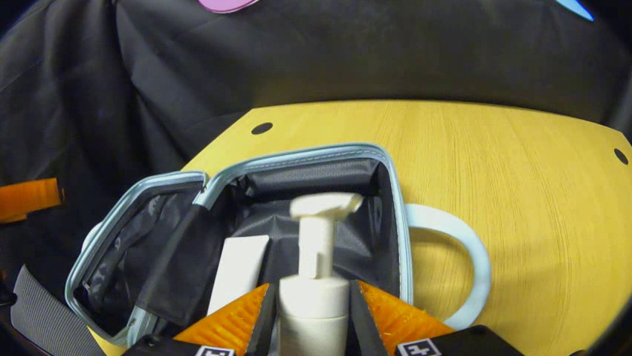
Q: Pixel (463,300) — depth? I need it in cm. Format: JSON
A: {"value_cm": 16.1}
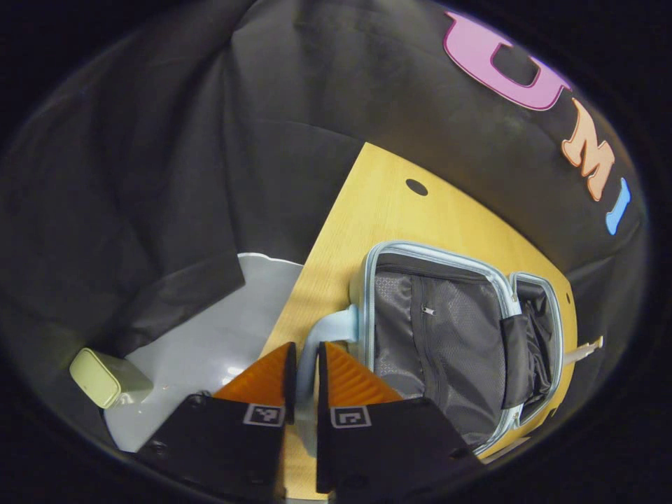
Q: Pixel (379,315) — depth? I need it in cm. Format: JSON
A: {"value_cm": 19.3}
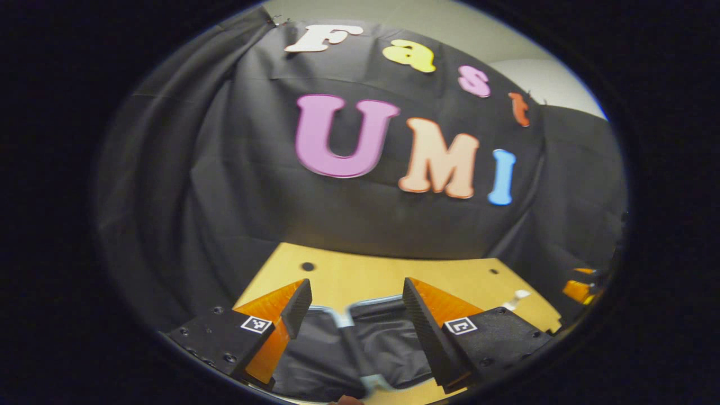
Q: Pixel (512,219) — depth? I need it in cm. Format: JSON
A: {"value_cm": 67.8}
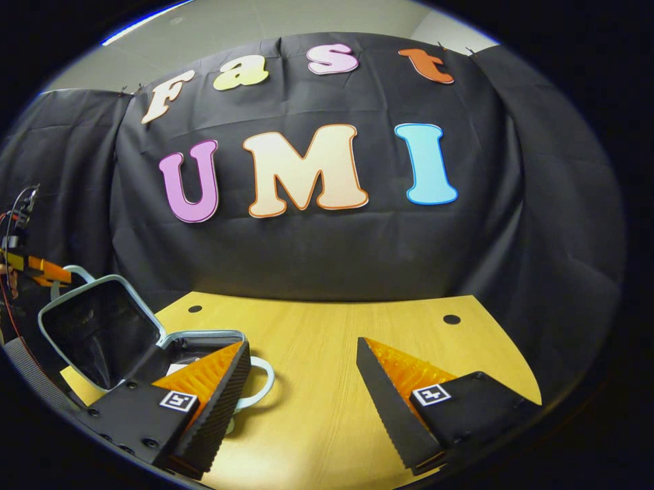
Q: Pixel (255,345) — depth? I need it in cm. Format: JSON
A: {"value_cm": 49.4}
